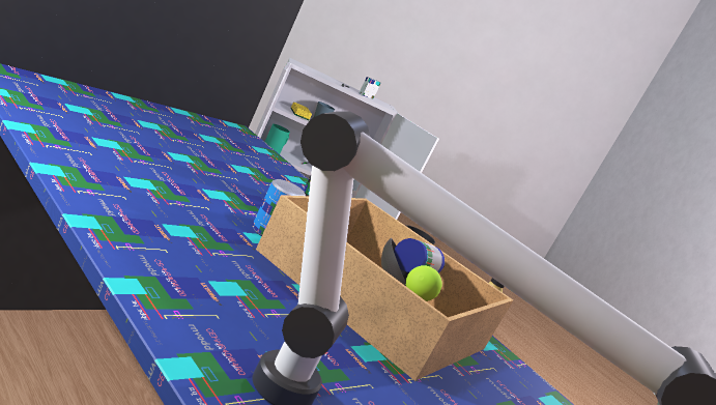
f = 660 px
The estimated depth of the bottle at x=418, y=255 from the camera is 1.19 m.
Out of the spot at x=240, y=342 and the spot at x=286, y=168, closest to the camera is the spot at x=240, y=342.
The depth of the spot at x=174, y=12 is 1.76 m.
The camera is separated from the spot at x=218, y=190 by 1.45 m.
